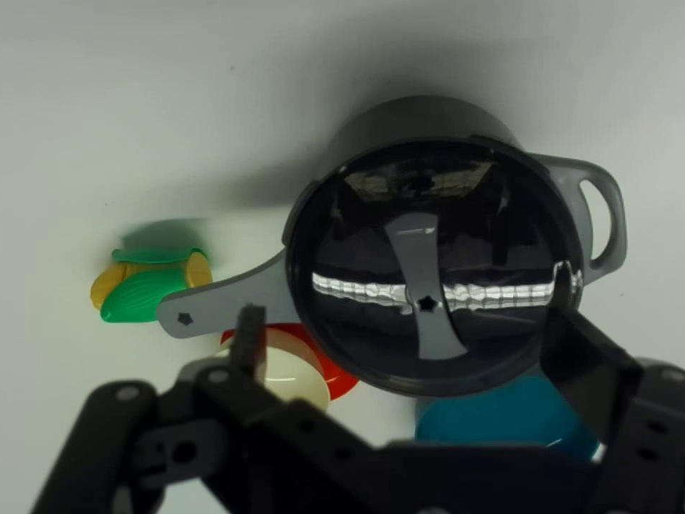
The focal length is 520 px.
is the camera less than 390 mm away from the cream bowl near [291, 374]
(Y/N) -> Y
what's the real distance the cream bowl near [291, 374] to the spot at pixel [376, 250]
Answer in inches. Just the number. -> 5.3
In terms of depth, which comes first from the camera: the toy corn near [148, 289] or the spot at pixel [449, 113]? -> spot at pixel [449, 113]
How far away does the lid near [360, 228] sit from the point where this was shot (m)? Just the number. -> 0.199
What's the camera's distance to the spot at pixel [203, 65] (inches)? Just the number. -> 10.1
